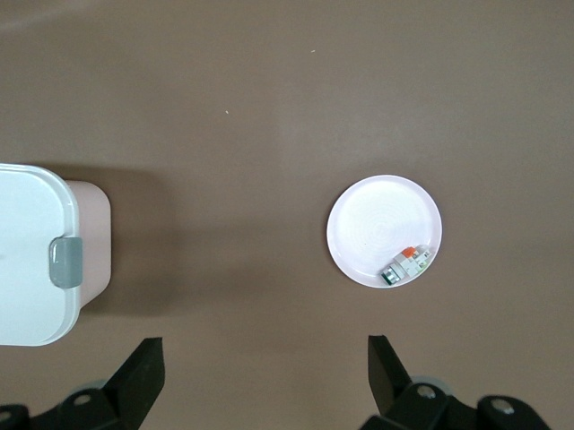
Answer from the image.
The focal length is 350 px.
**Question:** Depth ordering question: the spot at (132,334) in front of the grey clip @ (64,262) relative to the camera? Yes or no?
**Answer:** No.

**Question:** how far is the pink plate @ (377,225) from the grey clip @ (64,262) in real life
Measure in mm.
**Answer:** Just about 451 mm.

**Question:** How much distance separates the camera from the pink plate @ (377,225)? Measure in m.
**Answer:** The pink plate @ (377,225) sits about 0.570 m away.

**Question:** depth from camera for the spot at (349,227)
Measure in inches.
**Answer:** Around 22.5 in.

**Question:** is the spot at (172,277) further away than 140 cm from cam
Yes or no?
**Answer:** No.

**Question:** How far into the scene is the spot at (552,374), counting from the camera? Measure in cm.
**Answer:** Estimated at 59.1 cm.

